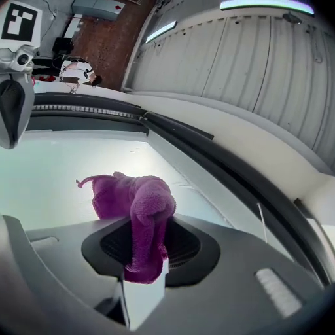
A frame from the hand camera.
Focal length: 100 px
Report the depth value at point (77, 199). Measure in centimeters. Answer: 10.1 centimeters.
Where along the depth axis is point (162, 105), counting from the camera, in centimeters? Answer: 136.4 centimeters.
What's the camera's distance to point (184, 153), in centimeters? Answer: 23.4 centimeters.
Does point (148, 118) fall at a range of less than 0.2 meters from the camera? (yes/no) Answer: No.
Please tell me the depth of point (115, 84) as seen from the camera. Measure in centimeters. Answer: 228.8 centimeters.
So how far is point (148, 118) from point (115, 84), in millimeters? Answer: 3450 millimeters.
